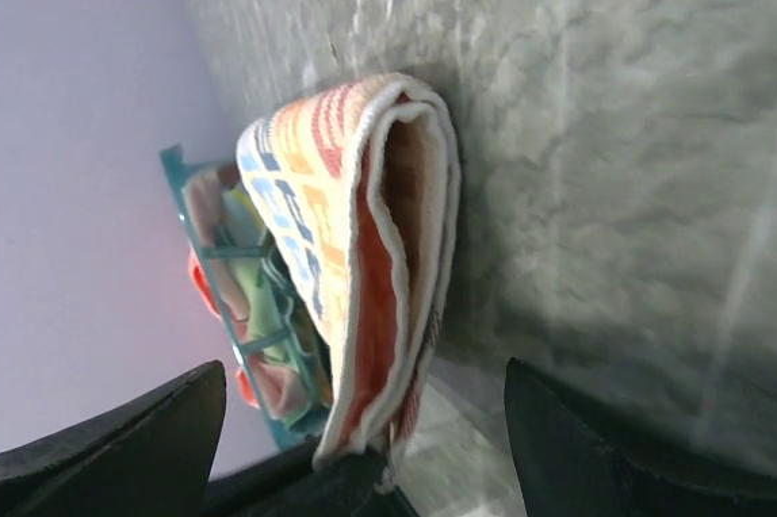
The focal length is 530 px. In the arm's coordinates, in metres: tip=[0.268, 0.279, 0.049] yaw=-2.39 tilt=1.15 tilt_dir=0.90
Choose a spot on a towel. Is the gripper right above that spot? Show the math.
Towel: pixel (349, 171)
Where the gripper would land: (389, 365)
Offset right in the image ≈ -0.033 m
Offset up in the image ≈ 0.044 m
Image right, in the arm's axes = (cos(yaw), sin(yaw)) = (cos(-2.39), sin(-2.39)) = (-0.731, -0.683)
Image up, in the arm's axes = (-sin(yaw), cos(yaw)) = (0.683, -0.731)
Move = offset right · image right + offset up · image up = -0.033 · (-0.731, -0.683) + 0.044 · (0.683, -0.731) = (0.054, -0.010) m
Target = tip + move = (0.268, 0.279) + (0.054, -0.010) = (0.322, 0.269) m
Length of the move = √(0.054² + (-0.010)²) = 0.055 m
Lined up (within 0.02 m)? 0.055 ≥ 0.02, so no
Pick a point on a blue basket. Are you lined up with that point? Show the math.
Blue basket: pixel (178, 171)
Where the gripper would land: (389, 365)
Offset right in the image ≈ -0.365 m
Offset up in the image ≈ -0.218 m, ignoring height (the point only appears above the landing spot because of the viewpoint)
Image right, in the arm's axes = (cos(yaw), sin(yaw)) = (cos(-2.39), sin(-2.39)) = (-0.731, -0.683)
Image up, in the arm's axes = (-sin(yaw), cos(yaw)) = (0.683, -0.731)
Move = offset right · image right + offset up · image up = -0.365 · (-0.731, -0.683) + (-0.218) · (0.683, -0.731) = (0.118, 0.409) m
Target = tip + move = (0.268, 0.279) + (0.118, 0.409) = (0.386, 0.688) m
Length of the move = √(0.118² + 0.409²) = 0.426 m
Lined up (within 0.02 m)? 0.426 ≥ 0.02, so no
